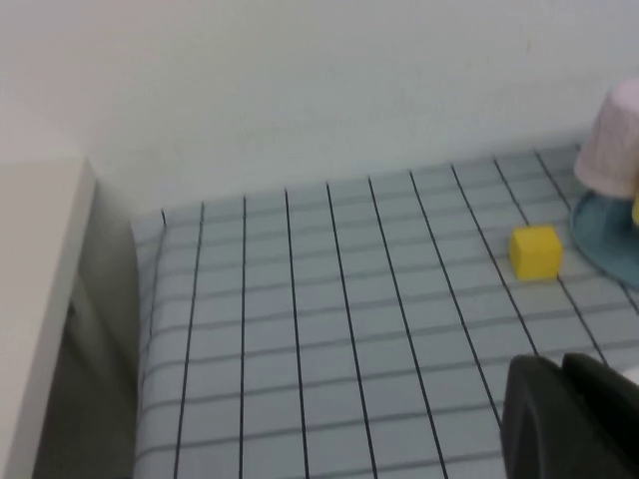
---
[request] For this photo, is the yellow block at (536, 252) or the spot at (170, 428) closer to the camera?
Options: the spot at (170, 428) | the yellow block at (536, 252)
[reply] the spot at (170, 428)
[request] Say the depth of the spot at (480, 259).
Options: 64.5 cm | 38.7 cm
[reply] 64.5 cm
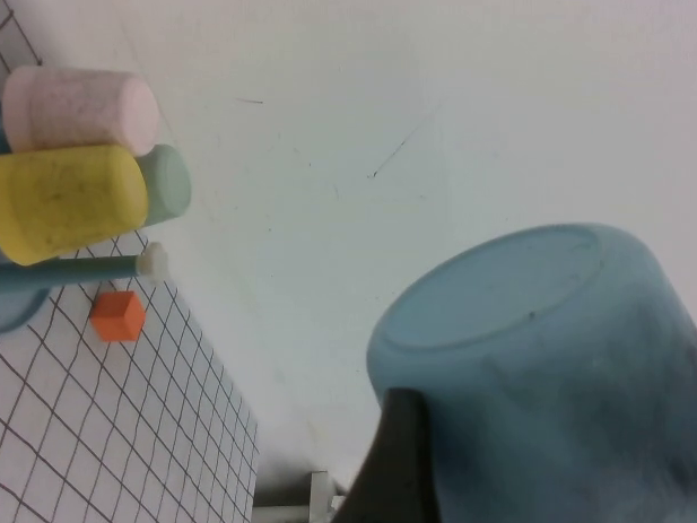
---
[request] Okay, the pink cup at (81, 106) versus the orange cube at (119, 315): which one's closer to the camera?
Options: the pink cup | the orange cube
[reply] the pink cup
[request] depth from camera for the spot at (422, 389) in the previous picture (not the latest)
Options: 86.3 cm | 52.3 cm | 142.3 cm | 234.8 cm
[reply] 52.3 cm
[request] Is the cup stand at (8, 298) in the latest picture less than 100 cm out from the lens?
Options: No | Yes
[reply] Yes
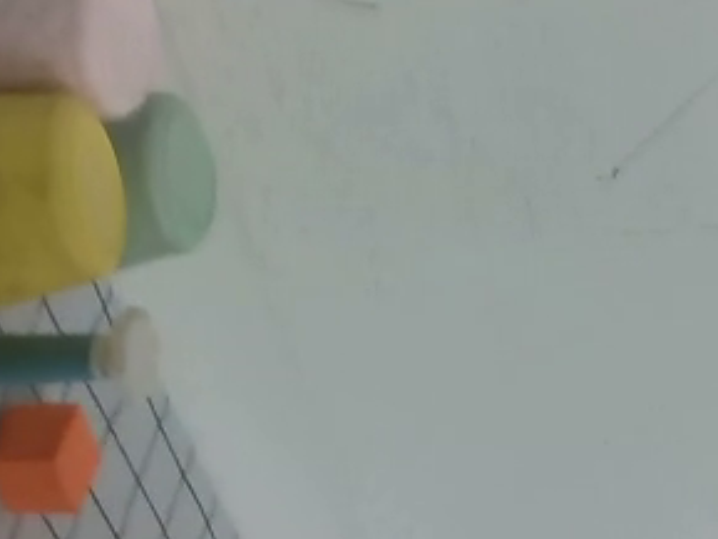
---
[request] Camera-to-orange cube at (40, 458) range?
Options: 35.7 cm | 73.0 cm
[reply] 73.0 cm
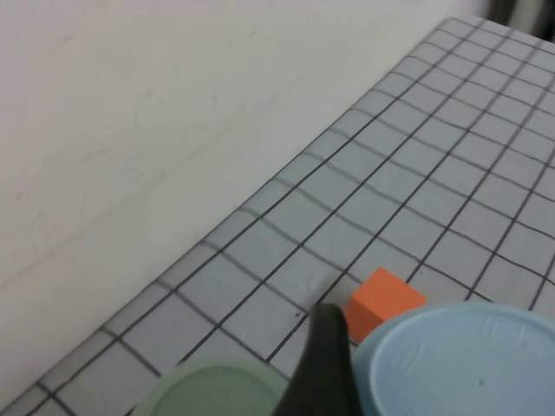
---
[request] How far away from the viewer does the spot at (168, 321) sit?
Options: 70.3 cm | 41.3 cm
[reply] 41.3 cm
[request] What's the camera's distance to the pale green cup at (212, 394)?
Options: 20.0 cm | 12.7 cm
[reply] 20.0 cm
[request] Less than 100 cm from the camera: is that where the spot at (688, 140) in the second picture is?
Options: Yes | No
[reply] Yes
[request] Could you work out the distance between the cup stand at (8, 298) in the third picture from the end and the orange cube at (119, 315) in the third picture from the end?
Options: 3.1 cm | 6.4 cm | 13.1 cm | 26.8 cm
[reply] 13.1 cm
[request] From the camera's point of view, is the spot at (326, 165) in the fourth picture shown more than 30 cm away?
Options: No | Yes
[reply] Yes
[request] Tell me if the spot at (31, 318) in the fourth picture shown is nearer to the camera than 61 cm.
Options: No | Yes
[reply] Yes
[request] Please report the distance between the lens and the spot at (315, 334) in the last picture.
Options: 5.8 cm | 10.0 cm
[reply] 10.0 cm
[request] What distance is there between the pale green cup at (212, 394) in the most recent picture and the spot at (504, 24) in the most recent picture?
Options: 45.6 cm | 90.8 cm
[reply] 90.8 cm
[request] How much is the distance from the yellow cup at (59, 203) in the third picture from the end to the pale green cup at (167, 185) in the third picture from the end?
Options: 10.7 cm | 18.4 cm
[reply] 10.7 cm
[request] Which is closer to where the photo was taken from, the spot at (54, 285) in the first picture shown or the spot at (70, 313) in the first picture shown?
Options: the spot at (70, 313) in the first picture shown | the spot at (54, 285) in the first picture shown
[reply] the spot at (54, 285) in the first picture shown
